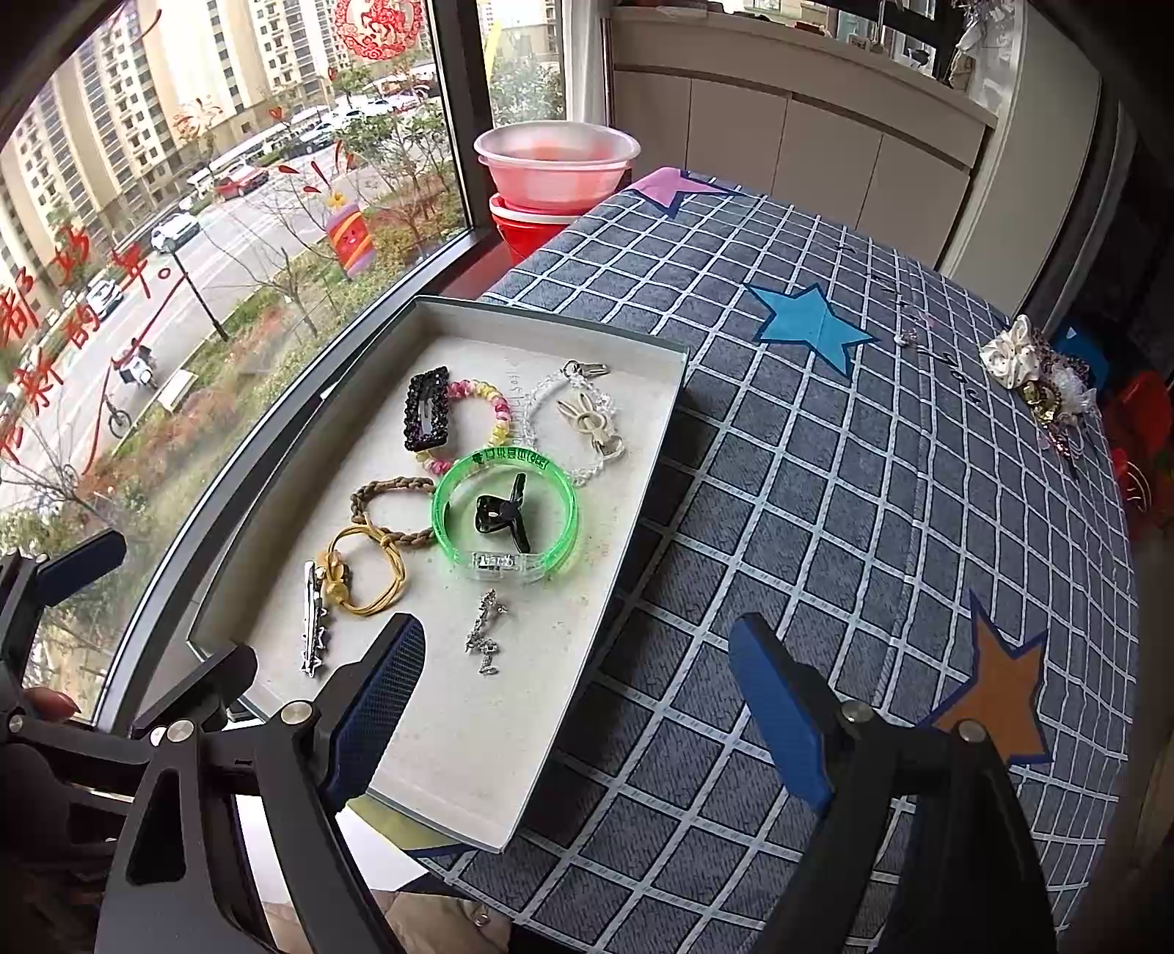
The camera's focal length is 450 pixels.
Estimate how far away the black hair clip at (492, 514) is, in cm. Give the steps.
Real size: about 2.4 cm
Opposite edges: (475, 516), (521, 513)
Apparent size = sqrt((521 - 475)^2 + (516 - 513)^2) = 46 px
Depth = focal length * real size / apparent size = 450 * 2.4 / 46 = 23.5 cm
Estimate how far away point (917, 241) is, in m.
0.891
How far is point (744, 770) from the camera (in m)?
0.177
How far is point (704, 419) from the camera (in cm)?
27.9
